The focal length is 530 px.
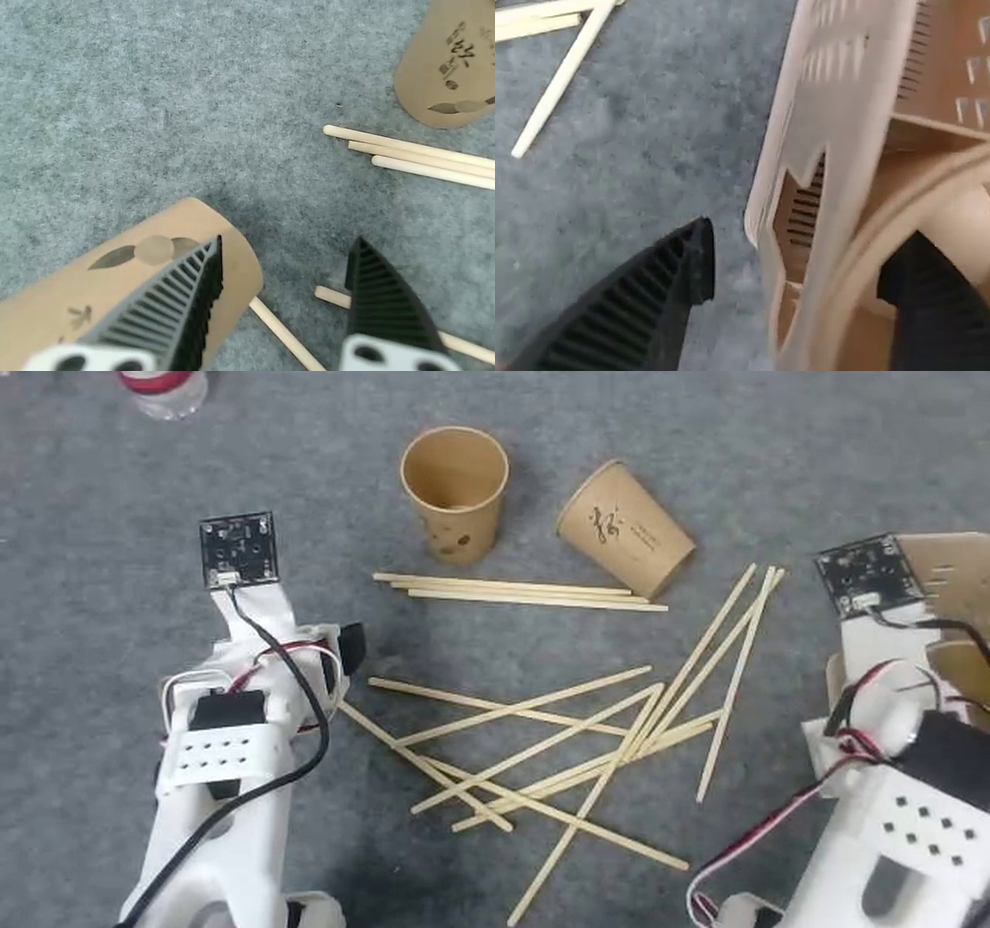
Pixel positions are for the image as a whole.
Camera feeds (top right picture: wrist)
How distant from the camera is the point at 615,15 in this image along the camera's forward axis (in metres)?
0.210

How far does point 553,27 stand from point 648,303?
14.1cm

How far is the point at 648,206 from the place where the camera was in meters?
0.228

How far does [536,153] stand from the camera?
0.708 ft

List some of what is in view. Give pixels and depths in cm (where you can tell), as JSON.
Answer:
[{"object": "tan basket", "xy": [935, 24], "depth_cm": 22.1}, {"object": "cup", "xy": [982, 259]}]

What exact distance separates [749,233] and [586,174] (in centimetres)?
7.4

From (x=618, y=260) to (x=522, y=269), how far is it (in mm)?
38

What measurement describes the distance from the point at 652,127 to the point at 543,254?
69mm

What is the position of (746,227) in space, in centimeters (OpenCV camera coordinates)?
(0.2, 1.8, 23.6)

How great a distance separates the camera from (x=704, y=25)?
0.217 metres

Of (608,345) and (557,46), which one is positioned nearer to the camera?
(608,345)

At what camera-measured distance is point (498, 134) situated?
212 millimetres

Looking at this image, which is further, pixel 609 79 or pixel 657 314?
pixel 609 79

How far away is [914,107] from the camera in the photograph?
229mm

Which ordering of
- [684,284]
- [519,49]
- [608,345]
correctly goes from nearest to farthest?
[608,345] < [684,284] < [519,49]

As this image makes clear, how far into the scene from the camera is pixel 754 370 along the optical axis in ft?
0.823

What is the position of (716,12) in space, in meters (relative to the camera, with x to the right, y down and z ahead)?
(-0.011, -0.072, 0.216)

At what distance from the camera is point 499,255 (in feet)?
0.727
